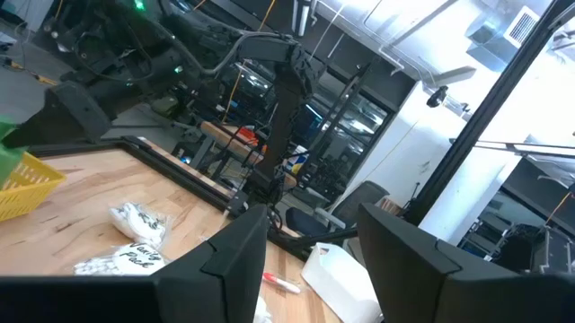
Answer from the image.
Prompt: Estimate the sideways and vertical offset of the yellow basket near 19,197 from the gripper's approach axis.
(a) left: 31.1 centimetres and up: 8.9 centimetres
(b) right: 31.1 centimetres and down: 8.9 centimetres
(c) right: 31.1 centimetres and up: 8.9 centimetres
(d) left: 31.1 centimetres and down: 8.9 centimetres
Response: (d)

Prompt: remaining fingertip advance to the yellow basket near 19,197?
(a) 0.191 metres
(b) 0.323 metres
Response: (a)

